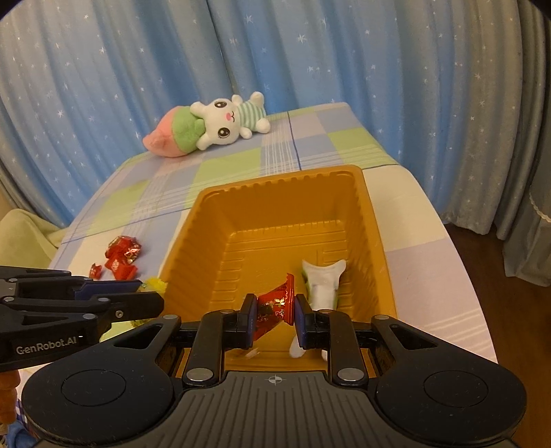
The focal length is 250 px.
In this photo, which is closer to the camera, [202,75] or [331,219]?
[331,219]

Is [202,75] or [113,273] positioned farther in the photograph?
[202,75]

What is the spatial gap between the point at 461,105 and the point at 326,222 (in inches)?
35.99

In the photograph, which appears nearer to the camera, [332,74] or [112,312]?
[112,312]

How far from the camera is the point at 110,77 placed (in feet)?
2.091

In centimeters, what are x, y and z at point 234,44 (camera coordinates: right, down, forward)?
(-12.0, -57.5, 60.3)

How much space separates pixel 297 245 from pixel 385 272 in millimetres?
147

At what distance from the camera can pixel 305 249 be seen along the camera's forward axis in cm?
31.0

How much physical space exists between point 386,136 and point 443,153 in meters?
0.268

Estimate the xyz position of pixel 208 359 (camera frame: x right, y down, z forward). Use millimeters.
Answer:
(-18, 33, 64)

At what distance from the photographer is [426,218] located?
0.289 metres

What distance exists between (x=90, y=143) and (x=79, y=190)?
12.94 inches

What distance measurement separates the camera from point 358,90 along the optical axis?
738 mm

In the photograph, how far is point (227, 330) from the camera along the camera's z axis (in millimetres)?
91

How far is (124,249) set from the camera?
37.3cm

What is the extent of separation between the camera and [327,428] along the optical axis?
0.131 ft

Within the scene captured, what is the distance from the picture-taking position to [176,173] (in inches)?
22.63

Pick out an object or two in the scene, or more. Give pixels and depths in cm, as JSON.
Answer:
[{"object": "white-and-green wrapper", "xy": [323, 282], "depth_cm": 23.9}, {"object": "yellow candy", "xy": [157, 283], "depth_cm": 18.6}, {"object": "tray", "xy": [276, 178], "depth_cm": 31.8}]
